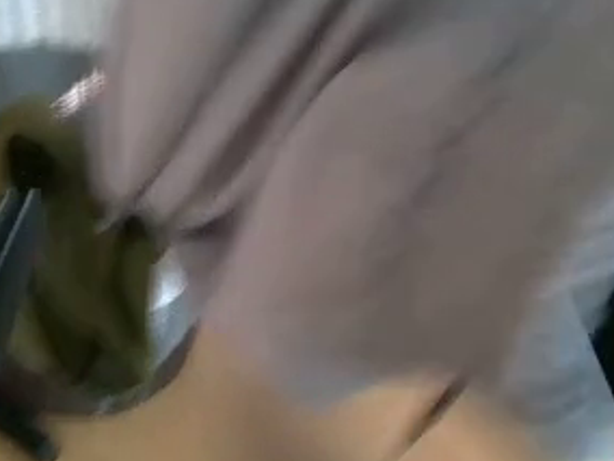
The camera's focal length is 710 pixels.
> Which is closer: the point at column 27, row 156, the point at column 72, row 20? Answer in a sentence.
Of the point at column 72, row 20 and the point at column 27, row 156, the one nearer the lens is the point at column 27, row 156.
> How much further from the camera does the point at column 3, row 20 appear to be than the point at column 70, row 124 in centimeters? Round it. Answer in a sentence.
The point at column 3, row 20 sits deeper in the scene than the point at column 70, row 124, by 40 centimeters.
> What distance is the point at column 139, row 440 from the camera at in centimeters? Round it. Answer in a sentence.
The range from the camera to the point at column 139, row 440 is 86 centimeters.
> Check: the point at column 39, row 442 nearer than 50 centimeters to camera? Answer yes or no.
no
